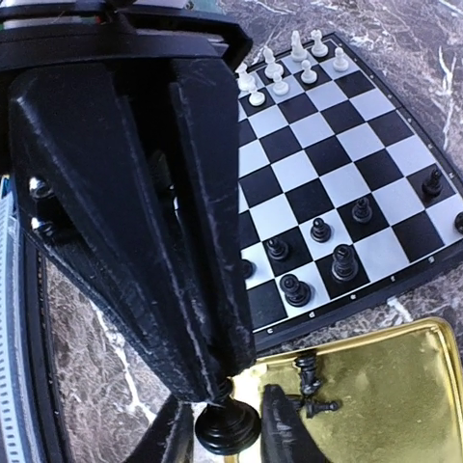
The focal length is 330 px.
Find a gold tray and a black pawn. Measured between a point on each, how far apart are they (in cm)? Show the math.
Gold tray: at (395, 381), depth ≈ 19.4 cm
Black pawn: at (297, 291), depth ≈ 22.0 cm
Difference in the image plane ≈ 9.4 cm
Depth difference = 22.0 − 19.4 = 2.6 cm
Distance = √(difference in the image plane² + depth difference²) = √(9.4² + 2.6²) = 9.8 cm
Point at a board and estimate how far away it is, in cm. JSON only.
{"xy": [325, 145], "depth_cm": 26.8}
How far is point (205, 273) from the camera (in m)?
0.078
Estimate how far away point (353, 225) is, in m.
0.234
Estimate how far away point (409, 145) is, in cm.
23.9
